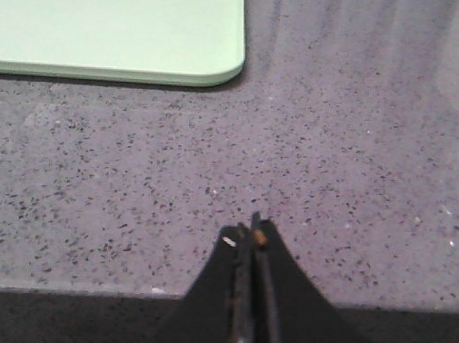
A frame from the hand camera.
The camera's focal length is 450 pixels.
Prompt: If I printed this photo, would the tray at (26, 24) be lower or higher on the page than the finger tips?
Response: Higher.

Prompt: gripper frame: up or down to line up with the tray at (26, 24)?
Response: Up.

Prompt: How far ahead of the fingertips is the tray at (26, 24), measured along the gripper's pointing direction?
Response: 11.4 in.

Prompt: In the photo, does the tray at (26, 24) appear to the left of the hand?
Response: Yes.

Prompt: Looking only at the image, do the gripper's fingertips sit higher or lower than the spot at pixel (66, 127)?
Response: Lower.

